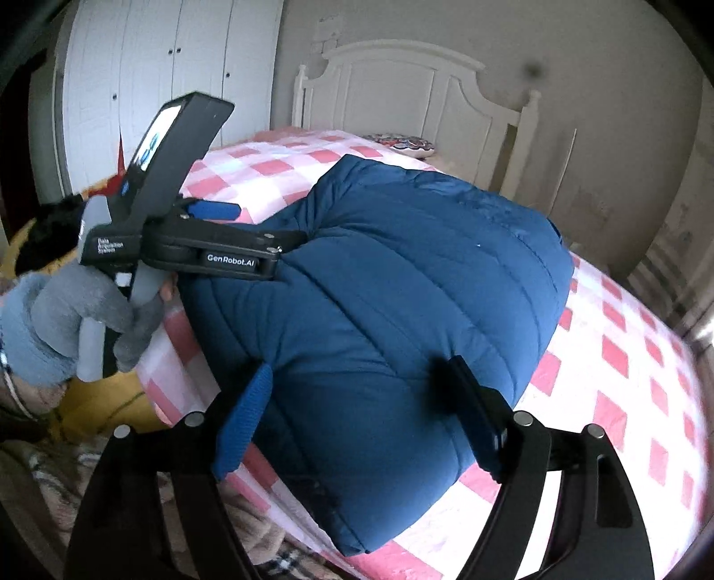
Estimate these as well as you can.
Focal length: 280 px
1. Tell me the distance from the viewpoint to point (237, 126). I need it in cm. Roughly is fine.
Maybe 186 cm.
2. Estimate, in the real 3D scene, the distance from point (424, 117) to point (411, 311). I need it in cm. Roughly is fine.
~138 cm
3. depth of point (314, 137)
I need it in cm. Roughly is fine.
Its depth is about 61 cm.
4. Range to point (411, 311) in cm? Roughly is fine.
Close to 14 cm.
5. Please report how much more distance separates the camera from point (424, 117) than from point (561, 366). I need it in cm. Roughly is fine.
Something like 93 cm.
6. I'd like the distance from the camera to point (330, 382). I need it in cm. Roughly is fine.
That's 11 cm.
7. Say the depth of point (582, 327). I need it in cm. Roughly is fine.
Approximately 27 cm.
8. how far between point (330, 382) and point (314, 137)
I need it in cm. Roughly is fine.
Close to 67 cm.
